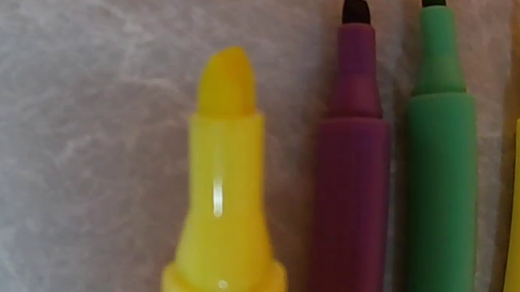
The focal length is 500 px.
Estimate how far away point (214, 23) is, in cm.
10.3
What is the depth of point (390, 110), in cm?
10.4
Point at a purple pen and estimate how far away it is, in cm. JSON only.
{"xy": [352, 158], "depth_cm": 9.2}
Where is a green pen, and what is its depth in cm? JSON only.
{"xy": [442, 115], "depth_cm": 9.3}
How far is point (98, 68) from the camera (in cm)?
10.1
